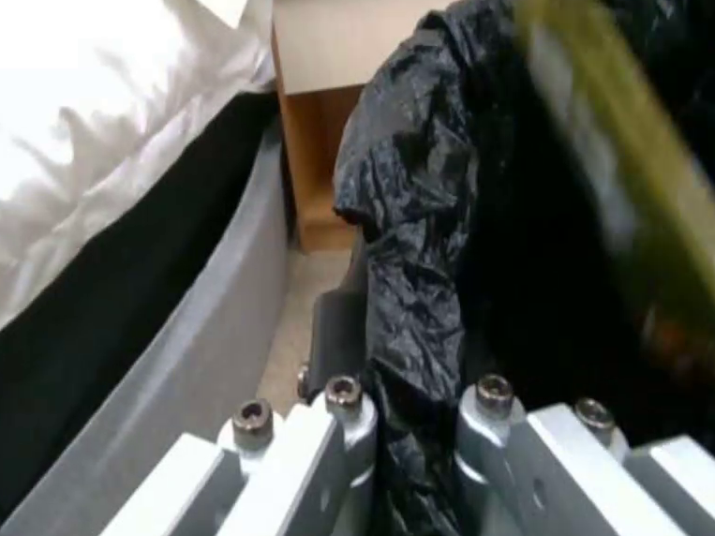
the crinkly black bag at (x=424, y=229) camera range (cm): 11.6
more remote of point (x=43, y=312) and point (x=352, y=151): point (x=43, y=312)
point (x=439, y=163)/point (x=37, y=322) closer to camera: point (x=439, y=163)
